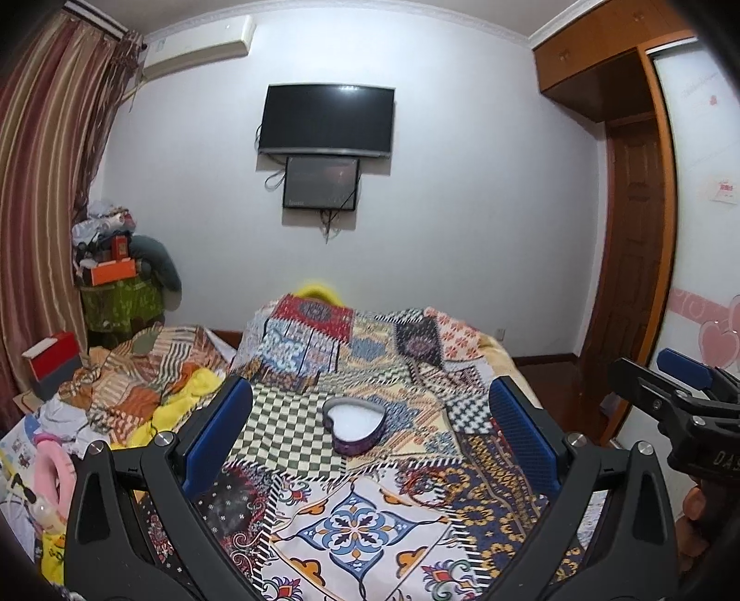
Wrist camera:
Estimate the distance between the camera and the surface at <564, 275>. Give it in m.
1.75 metres
Verify: the surface at <461, 266> has smaller depth from the camera than the surface at <323, 481>.
no
The surface at <323, 481> is how far from the surface at <234, 210> (m)?
1.54 metres
How far is the surface at <234, 210> from me, looking through this camera (m)?
1.45 metres
Which is the closer of the two, the surface at <348, 439> or the surface at <189, 100>?
the surface at <348, 439>
Report the depth value at the surface at <329, 260>. Give it in m.
1.59 metres
